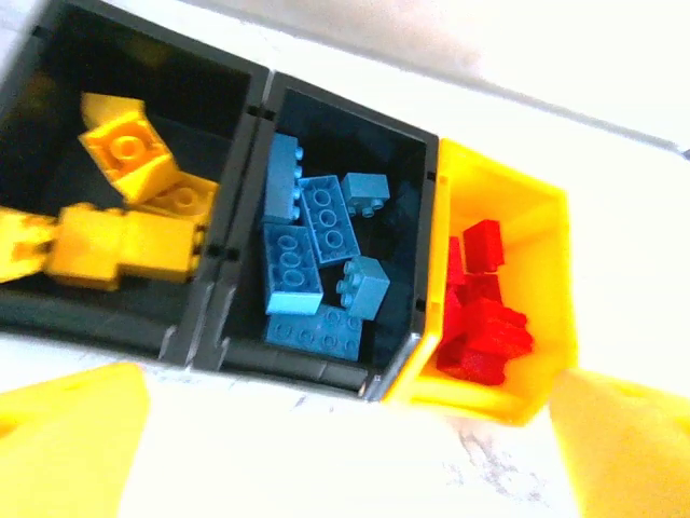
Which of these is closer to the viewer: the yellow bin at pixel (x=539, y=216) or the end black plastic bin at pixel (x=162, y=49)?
That's the end black plastic bin.
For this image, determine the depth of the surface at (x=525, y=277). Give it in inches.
About 13.0 inches from the camera.
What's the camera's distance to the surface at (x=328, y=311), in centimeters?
Roughly 28.3 centimeters from the viewpoint.
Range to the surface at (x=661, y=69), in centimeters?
The depth is 43.6 centimeters.
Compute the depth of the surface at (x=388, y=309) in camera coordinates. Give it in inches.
The surface at (x=388, y=309) sits about 10.9 inches away.
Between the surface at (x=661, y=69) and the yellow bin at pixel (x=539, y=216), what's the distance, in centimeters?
About 26.1 centimeters.
